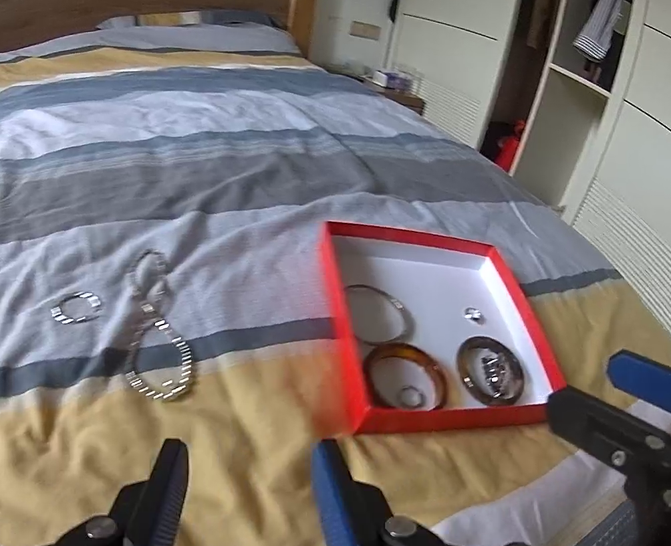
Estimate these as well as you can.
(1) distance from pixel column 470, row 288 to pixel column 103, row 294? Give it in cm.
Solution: roughly 37.3 centimetres
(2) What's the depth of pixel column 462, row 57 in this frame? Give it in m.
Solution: About 1.605 metres.
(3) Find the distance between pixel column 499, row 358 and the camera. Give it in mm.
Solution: That's 371 millimetres.
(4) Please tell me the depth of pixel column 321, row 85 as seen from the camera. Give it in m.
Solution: I'd say 1.108 metres.
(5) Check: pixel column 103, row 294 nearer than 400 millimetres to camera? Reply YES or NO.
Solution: YES
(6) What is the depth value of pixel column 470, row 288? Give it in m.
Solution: Its depth is about 0.445 metres.
